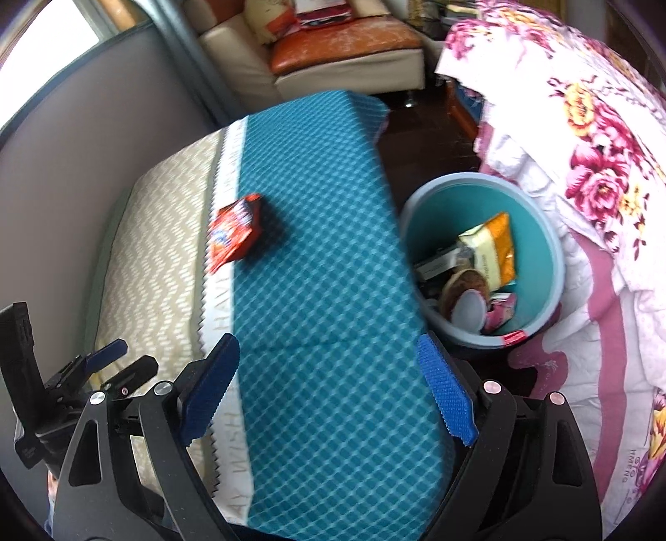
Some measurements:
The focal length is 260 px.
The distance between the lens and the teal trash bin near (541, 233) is 26cm.
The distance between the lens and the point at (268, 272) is 26cm.
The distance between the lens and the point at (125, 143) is 53cm.
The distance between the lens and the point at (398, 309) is 21cm.
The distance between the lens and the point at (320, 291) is 24cm.
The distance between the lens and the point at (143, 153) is 61cm.
